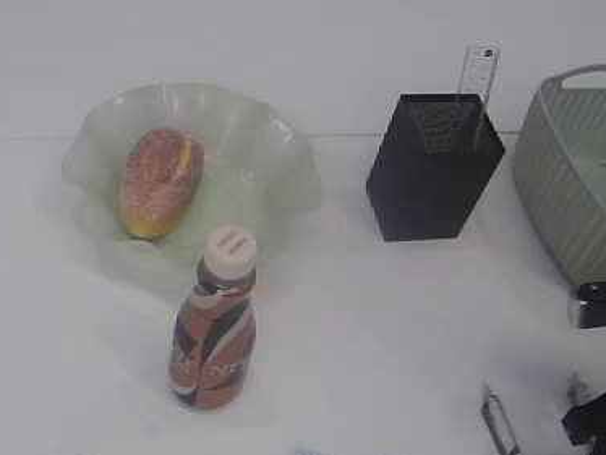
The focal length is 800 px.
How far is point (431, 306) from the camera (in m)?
0.681
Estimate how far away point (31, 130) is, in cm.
74.9
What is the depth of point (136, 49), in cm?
83.4
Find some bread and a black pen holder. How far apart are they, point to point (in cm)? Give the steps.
Bread: pixel (164, 162), depth: about 65.9 cm
Black pen holder: pixel (441, 149), depth: about 65.2 cm
Offset in the image plane: about 22.7 cm
Depth offset = 65.9 - 65.2 = 0.7 cm
Distance = sqrt(offset in the image plane^2 + depth offset^2) = sqrt(22.7^2 + 0.7^2) = 22.7 cm
